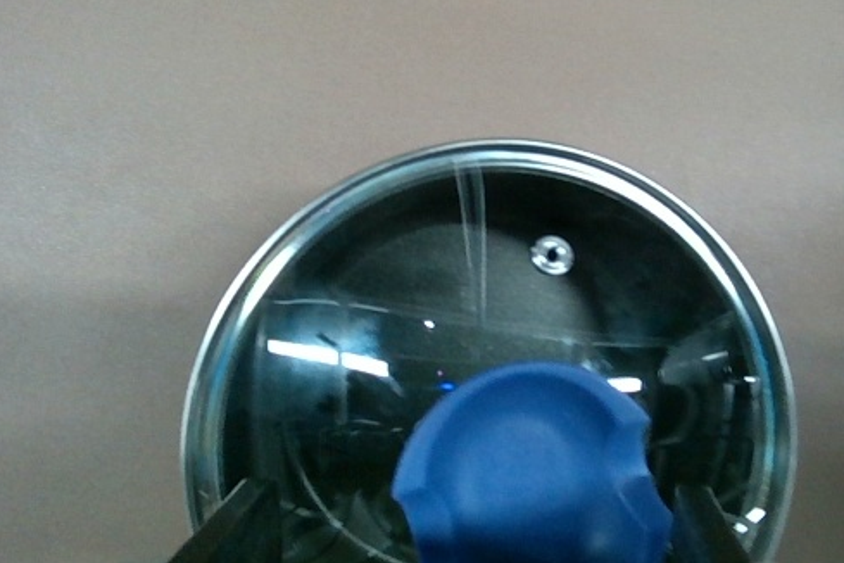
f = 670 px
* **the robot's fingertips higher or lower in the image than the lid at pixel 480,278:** Lower.
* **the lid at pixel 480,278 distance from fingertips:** 9.4 centimeters.
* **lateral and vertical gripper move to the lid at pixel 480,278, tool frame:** Left by 0.4 centimeters, up by 5.3 centimeters.
